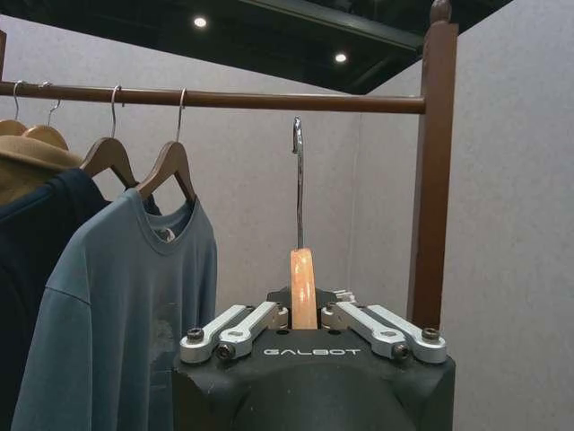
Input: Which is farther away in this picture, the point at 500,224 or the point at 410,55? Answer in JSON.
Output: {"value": "point at 410,55"}
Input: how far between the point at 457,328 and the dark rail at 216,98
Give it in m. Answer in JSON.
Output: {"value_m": 1.5}
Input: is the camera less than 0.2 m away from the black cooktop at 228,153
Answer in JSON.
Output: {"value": null}
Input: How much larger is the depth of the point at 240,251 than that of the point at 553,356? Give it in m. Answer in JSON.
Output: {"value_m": 1.1}
